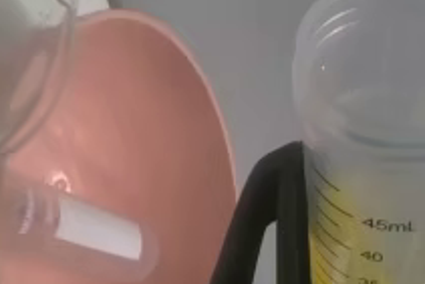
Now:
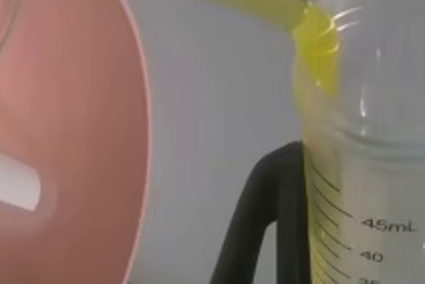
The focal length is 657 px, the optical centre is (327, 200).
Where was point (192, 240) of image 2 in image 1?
hidden
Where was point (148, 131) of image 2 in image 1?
[229, 173]
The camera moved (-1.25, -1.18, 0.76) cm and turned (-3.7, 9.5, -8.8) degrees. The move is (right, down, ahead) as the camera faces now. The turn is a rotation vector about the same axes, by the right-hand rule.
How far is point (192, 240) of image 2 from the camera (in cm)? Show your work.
In image 1: hidden, so can't triangulate
Depth by eye ≈ 39.9 cm
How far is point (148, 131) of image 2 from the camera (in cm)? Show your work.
In image 1: (229, 173)
Lens distortion: small
Without the rotation = (229, 173) rotated by (3.7, -9.5, 8.8) degrees = (122, 105)
Parallax in x = 122 - 148 = -26 px
Pixels from centre = 122 - 327 = -205 px
Depth = (focal length · move right - pixels from centre · move ahead) / parallax = (657 · (-1.25) - (-205) · 0.76) / (-26) = (-821.25 - (-155.8)) / (-26) = -665.45 / (-26) = 25.6 cm
